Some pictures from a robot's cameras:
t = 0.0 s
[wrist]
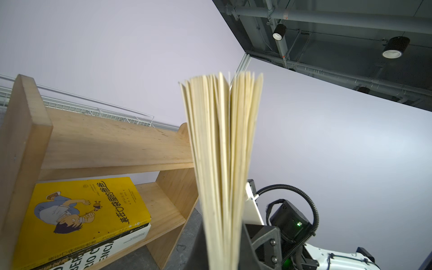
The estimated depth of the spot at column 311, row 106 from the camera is 767 millimeters.
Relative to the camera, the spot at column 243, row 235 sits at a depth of 69 millimeters.
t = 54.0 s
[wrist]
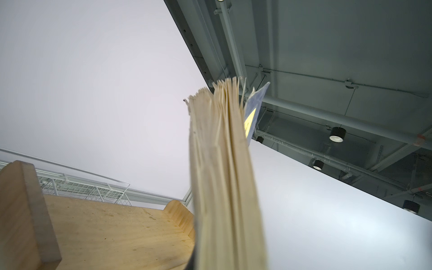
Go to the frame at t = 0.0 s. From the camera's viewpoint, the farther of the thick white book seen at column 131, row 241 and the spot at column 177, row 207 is the spot at column 177, row 207.
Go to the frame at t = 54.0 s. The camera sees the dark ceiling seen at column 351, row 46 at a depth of 2005 millimeters.
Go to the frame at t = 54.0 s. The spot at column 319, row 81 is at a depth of 2636 millimeters.
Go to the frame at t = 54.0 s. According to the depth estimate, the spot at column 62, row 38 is 321 millimeters from the camera.
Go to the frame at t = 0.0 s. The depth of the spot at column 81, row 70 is 417 millimeters.
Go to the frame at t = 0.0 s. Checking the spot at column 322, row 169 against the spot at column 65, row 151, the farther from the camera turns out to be the spot at column 322, row 169.
